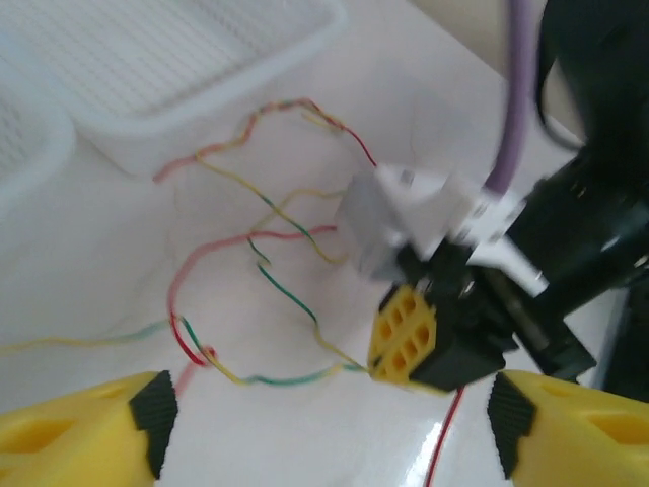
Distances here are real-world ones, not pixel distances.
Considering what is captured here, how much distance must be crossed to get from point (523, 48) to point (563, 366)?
12.8 centimetres

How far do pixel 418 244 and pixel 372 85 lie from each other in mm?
409

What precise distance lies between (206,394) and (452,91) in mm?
482

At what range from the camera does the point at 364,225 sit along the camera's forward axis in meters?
0.152

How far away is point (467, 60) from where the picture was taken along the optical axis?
592mm

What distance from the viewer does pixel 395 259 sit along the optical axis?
5.50 inches

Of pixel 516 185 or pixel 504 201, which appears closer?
pixel 504 201

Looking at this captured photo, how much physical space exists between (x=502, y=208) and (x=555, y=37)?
0.206ft

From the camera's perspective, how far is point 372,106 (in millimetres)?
472

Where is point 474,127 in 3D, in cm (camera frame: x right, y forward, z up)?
(19.4, 51.7, 15.1)

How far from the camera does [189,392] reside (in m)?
0.270

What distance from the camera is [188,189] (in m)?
0.342

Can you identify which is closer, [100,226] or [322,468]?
[322,468]

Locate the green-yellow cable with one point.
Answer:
[289, 380]

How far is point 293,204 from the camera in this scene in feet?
1.213

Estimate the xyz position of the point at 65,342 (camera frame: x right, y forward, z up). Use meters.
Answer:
(-0.171, 0.260, -0.065)

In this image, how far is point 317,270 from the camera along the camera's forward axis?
1.132ft

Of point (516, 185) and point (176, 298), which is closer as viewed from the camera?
point (176, 298)
